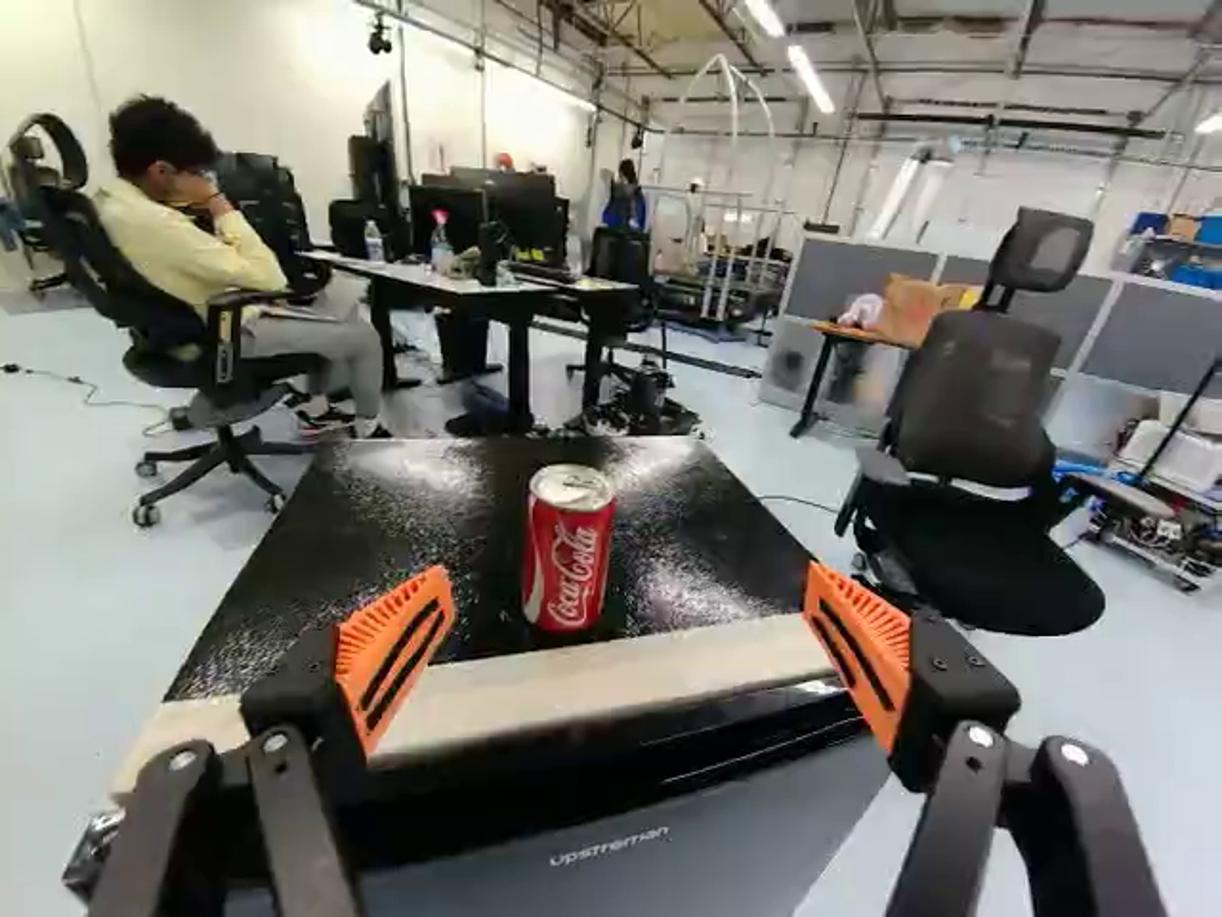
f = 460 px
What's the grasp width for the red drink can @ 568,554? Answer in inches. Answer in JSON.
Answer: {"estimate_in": 2.1}
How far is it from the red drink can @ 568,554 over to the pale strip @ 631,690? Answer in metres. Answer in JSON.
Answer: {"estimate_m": 0.092}
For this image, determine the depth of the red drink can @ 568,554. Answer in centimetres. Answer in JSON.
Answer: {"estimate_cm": 29.0}
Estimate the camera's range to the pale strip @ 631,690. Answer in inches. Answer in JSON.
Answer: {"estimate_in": 11.1}
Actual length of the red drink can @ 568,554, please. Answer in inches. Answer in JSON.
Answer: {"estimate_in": 4.6}
